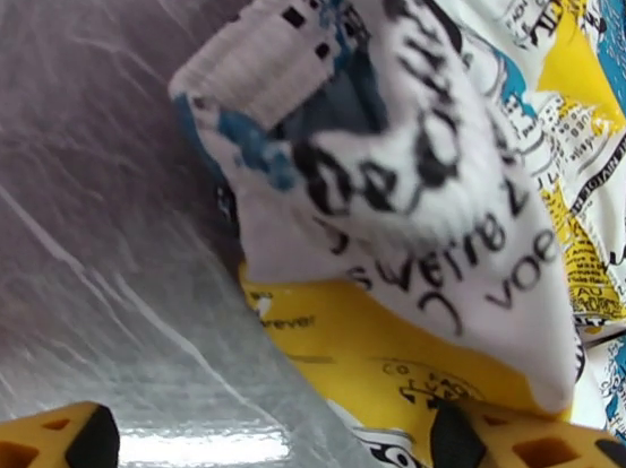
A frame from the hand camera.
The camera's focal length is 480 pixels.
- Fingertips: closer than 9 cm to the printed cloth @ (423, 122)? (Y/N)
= Y
